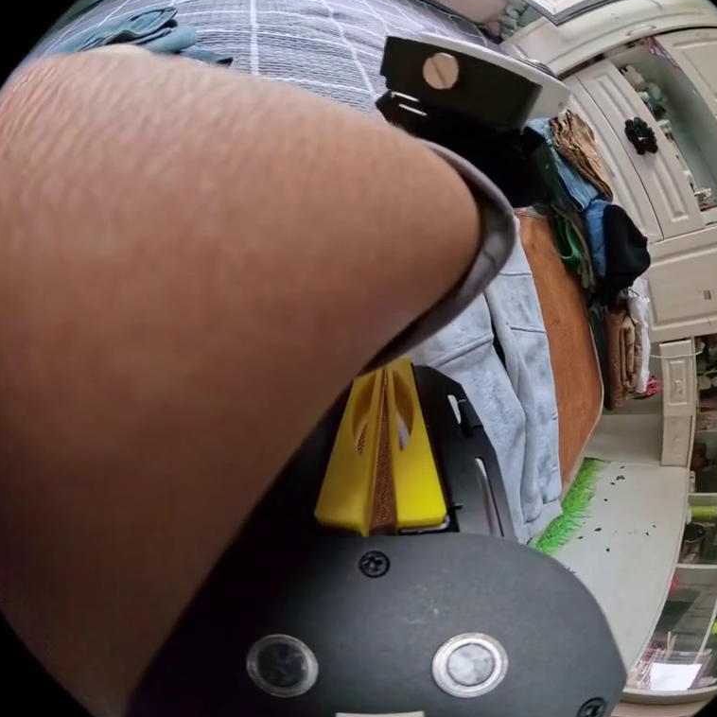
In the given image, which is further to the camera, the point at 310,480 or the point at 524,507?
the point at 524,507

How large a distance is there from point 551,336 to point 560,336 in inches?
2.06

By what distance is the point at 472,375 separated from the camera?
0.337m

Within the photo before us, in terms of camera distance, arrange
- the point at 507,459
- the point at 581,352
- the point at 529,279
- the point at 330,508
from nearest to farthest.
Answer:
1. the point at 330,508
2. the point at 507,459
3. the point at 529,279
4. the point at 581,352

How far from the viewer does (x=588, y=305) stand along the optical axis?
2.044 ft

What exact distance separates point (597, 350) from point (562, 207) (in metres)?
0.465

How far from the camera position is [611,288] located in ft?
1.739

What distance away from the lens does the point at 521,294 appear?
430 millimetres

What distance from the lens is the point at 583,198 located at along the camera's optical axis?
0.459 m

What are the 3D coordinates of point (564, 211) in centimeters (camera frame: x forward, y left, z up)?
(51.4, -54.9, 40.9)

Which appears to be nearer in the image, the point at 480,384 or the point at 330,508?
the point at 330,508

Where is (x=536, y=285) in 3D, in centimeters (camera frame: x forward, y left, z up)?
(48.0, -38.5, 16.3)

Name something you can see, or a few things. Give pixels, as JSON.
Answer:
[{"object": "forearm", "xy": [174, 326]}]

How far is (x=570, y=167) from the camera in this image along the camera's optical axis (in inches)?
17.43

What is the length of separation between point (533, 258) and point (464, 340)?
13.75 inches

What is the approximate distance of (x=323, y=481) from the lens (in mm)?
68

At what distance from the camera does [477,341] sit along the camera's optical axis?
1.140 ft
